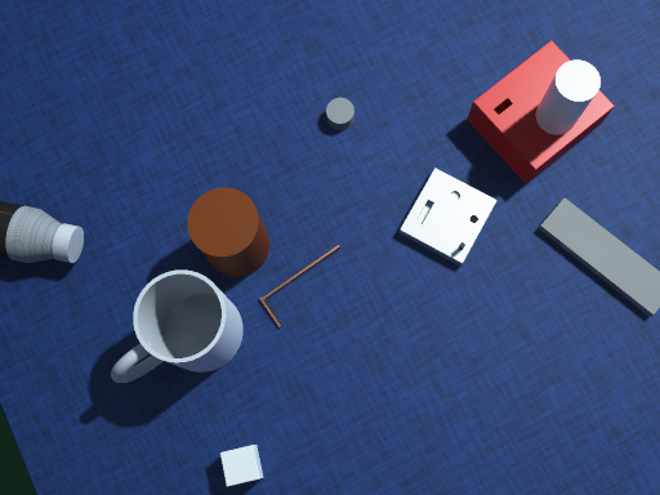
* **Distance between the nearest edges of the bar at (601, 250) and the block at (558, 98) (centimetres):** 2.9
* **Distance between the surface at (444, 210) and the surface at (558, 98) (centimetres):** 12.9
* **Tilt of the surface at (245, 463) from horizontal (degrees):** 0
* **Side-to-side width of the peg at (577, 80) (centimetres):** 3.2
